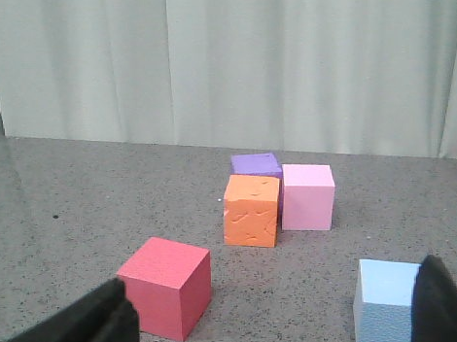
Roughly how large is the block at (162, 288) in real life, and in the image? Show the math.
True span ≈ 8.3 cm
Edges: (152, 333), (174, 242)
Span in pixels = √((174 − 152)² + (333 − 242)²) = 94 px
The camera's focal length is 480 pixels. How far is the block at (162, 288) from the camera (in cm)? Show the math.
Depth = focal length × true span / span in pixels = 480 × 8.3 / 94 = 42.4 cm
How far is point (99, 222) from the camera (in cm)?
58.9
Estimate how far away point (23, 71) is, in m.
0.767
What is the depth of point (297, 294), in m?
0.483
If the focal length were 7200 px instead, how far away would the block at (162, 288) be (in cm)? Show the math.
Depth = focal length × true span / span in pixels = 7200 × 8.3 / 94 = 635.7 cm
